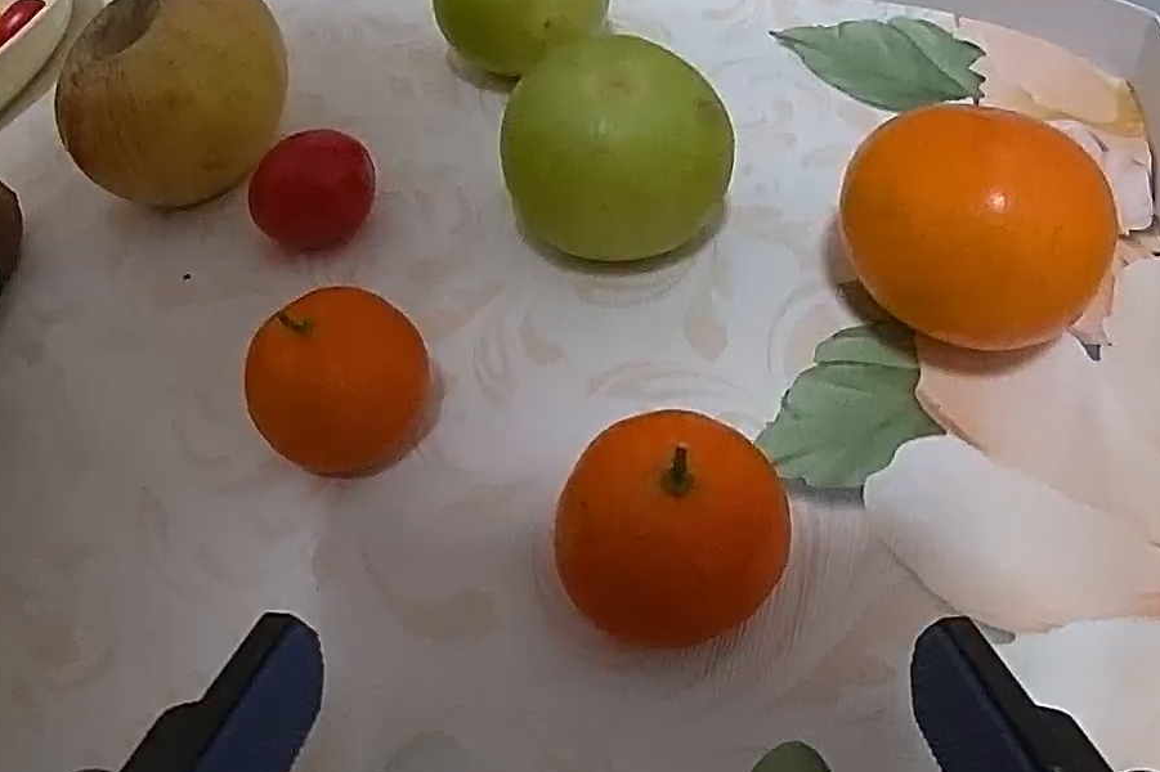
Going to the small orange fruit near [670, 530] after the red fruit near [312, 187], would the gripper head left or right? right
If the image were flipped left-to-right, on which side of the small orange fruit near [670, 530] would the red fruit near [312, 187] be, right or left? right
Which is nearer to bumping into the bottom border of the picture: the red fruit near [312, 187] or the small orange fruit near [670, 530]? the small orange fruit
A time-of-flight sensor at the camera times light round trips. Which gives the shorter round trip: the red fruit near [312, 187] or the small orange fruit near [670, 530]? the small orange fruit
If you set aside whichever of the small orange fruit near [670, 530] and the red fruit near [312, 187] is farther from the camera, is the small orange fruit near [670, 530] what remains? yes
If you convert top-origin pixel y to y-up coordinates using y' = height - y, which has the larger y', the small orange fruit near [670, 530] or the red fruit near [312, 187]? the red fruit
